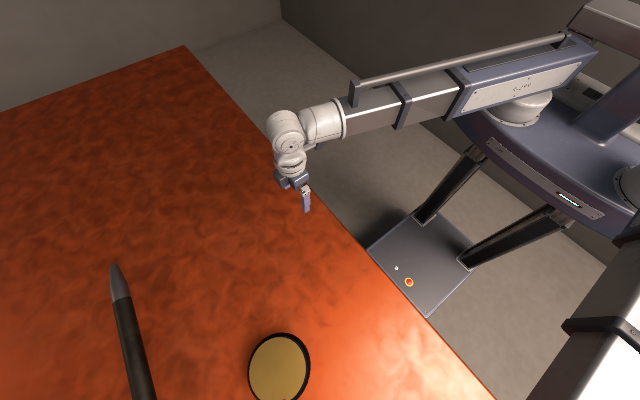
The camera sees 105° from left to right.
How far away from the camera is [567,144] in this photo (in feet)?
1.92

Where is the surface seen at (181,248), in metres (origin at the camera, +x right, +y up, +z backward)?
(-0.491, -0.172, -0.876)

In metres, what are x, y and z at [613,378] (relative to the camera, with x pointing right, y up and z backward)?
(0.305, -0.185, -0.257)

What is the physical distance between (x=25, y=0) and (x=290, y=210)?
9.206ft

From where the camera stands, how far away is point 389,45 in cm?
213.0

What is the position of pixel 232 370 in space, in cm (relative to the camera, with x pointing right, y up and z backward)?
(-25.0, -48.7, -70.7)

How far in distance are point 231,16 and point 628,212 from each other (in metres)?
3.55

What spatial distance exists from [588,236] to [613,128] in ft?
5.53

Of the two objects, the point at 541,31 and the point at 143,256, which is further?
the point at 541,31

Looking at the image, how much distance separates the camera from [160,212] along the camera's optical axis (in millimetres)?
943

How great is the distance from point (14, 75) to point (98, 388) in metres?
2.94

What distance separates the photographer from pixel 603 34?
564 millimetres

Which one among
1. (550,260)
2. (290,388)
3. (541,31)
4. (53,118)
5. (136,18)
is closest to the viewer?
(290,388)

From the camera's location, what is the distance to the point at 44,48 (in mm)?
2119

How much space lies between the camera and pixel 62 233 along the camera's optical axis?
2.955 ft

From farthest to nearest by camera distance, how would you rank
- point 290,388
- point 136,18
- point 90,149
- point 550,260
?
point 136,18
point 550,260
point 90,149
point 290,388

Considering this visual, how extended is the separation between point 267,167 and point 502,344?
1.71 metres

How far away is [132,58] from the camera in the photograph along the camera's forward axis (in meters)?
2.54

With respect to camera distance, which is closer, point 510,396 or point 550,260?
point 510,396

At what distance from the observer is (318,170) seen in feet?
6.80

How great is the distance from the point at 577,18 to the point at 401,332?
921 millimetres

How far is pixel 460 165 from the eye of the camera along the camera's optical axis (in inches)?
42.28

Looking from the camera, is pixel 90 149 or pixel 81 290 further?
pixel 90 149
